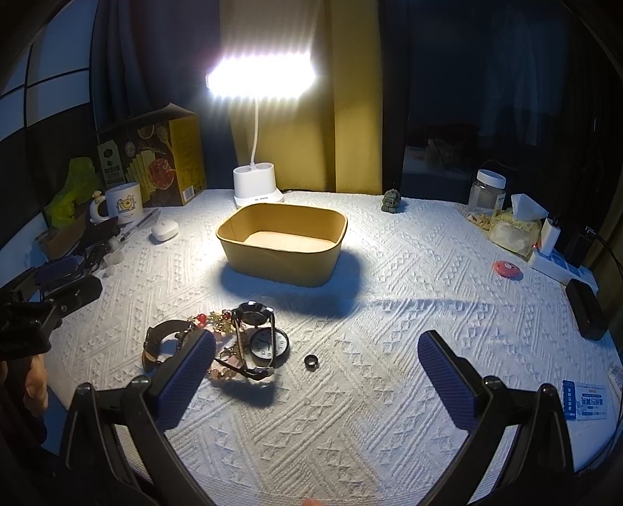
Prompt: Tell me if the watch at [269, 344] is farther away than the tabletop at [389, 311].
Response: no

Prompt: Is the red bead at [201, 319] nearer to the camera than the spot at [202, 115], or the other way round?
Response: the red bead at [201, 319]

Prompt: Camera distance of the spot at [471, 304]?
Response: 25.1 cm

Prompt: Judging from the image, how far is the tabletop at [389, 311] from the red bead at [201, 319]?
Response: 21.1 cm

